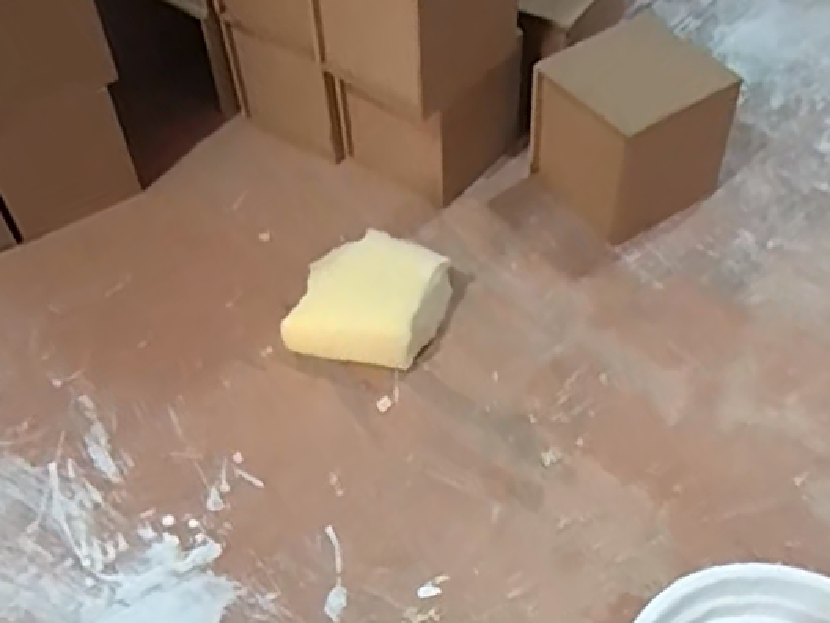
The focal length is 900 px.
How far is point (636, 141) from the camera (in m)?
0.659
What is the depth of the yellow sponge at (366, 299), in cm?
66.5
